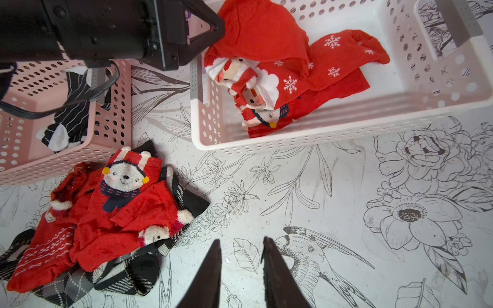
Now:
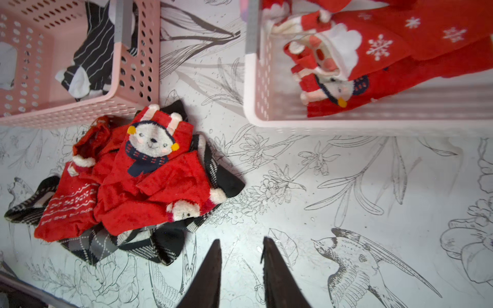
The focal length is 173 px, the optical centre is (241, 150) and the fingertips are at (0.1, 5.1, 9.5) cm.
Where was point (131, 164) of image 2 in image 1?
[105, 201]
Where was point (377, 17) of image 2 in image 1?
[286, 64]
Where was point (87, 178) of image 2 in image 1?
[64, 222]
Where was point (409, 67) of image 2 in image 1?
[313, 95]
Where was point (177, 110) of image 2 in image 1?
[147, 149]
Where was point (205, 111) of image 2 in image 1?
[171, 147]
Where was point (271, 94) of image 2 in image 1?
[222, 126]
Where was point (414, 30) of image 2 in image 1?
[311, 70]
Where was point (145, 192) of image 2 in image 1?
[119, 224]
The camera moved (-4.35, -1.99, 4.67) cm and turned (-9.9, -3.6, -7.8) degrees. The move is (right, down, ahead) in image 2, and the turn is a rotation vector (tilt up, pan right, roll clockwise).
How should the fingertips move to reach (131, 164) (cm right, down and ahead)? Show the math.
Same point in image 1: (105, 201)
Lens distortion: small, but non-square pixels can throw off triangulation
Estimated depth ≈ 22.3 cm
Right of the camera ≈ -14.3 cm
Down from the camera ≈ 1.7 cm
From the fingertips = (right, down, depth) - fingertips = (-14.3, 1.7, 22.3) - (0.1, 5.1, 9.5) = (-14.4, -3.4, 12.8) cm
Between the fingers? no
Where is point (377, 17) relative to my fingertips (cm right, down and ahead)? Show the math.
Same point in image 1: (286, 64)
Lens distortion: small
Without the rotation = (286, 64) rotated by (9.9, 3.6, 7.8) degrees = (319, 29)
Parallax in x = 319 - 377 = -58 px
Pixels from centre = 319 - 241 = 78 px
Depth = (focal length · move right - pixels from centre · move ahead) / parallax = (173 · (-4.35) - 78 · 4.67) / (-58) = (-752.55 - 364.26) / (-58) = -1116.81 / (-58) = 19.3 cm
Right of the camera ≈ 15.2 cm
Down from the camera ≈ -13.9 cm
From the fingertips = (right, down, depth) - fingertips = (15.2, -13.9, 19.3) - (0.1, 5.1, 9.5) = (15.1, -19.0, 9.8) cm
Between the fingers? no
